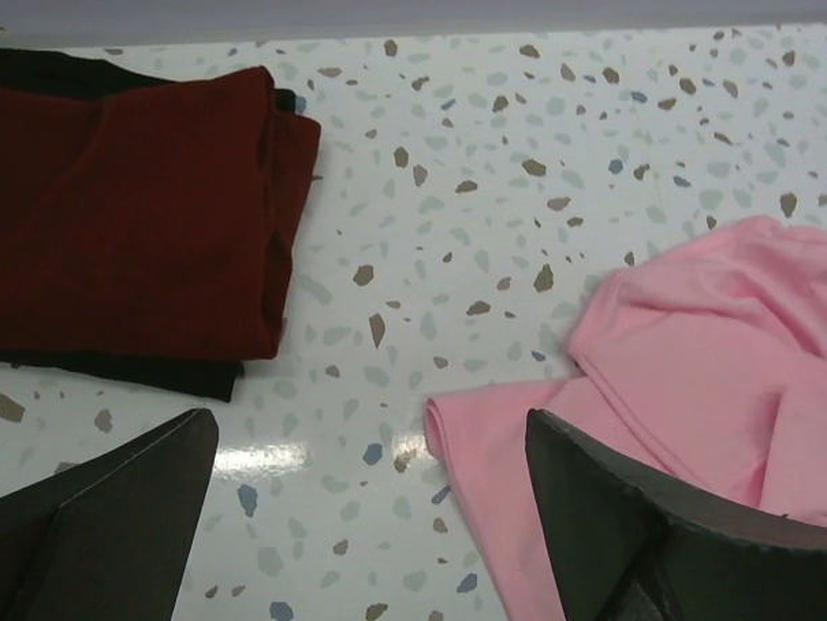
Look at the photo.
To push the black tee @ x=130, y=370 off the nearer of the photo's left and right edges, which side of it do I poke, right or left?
Right
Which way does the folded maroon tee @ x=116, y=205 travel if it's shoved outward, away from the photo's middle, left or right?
Left
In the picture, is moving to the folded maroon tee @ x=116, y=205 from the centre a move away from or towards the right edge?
Away from
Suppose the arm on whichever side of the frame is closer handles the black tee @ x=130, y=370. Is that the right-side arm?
No
